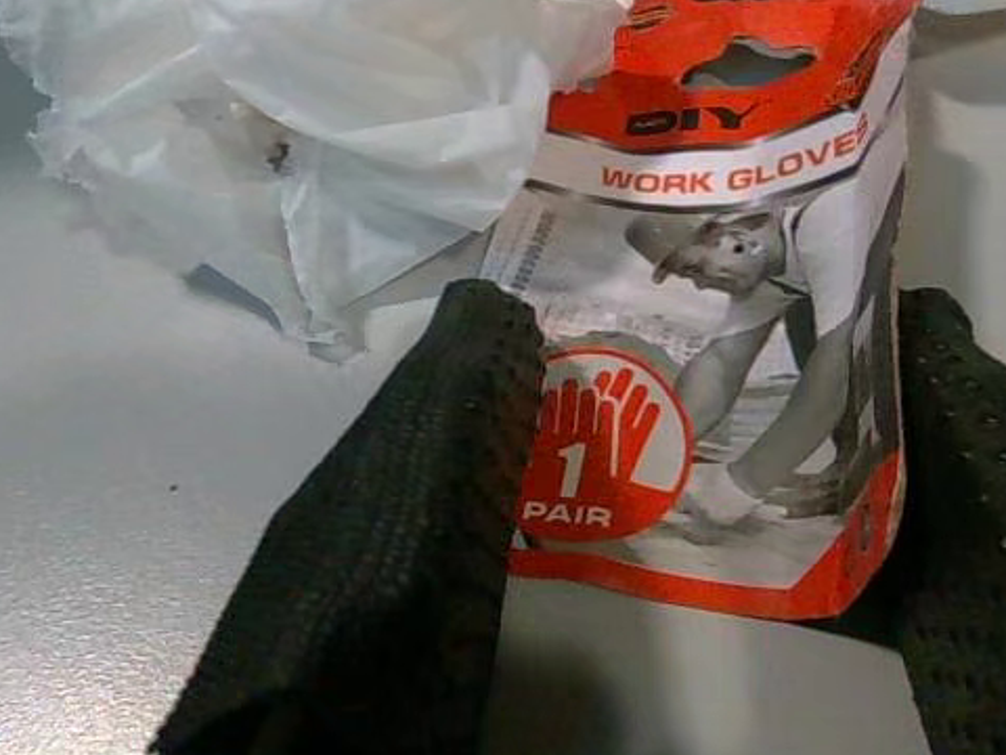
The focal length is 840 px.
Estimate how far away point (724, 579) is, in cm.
8.1
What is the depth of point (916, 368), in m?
0.083
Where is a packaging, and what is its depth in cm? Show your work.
Pixel: (698, 231)
Endpoints: (489, 255), (891, 269)
Size in pixels = √((891 − 489)² + (269 − 255)²) = 402 px
Real size ≈ 5.1 cm
Distance = focal length × real size / size in pixels = 840 × 5.1 / 402 = 10.7 cm
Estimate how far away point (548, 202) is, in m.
0.116
